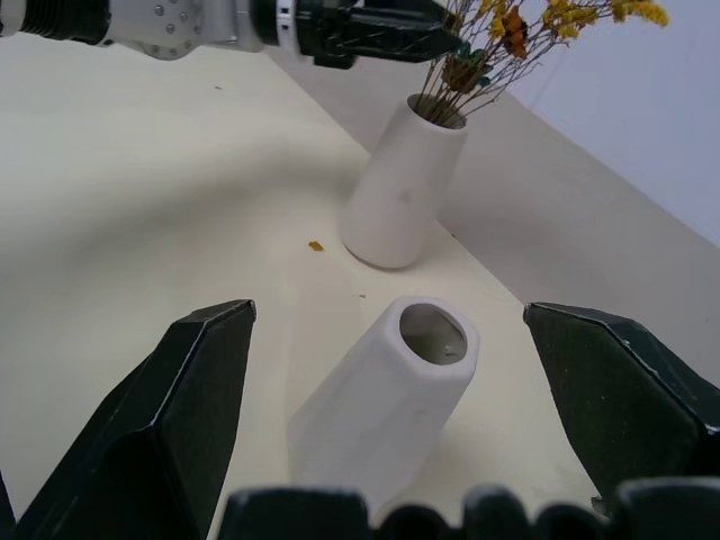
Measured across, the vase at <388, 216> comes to three inches.
